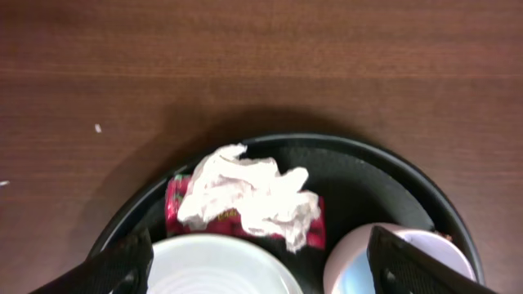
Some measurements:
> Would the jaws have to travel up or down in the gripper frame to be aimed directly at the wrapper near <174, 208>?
down
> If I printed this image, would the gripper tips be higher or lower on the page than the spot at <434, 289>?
Higher.
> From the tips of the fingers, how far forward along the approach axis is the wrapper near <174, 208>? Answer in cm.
9.6
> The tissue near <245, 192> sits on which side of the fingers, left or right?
left
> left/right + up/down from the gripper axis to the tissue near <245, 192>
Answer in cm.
left by 1.2, down by 5.0
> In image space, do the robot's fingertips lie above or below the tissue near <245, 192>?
Below.
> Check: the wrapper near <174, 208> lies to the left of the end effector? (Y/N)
Y.
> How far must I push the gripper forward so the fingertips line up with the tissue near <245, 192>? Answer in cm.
9.9
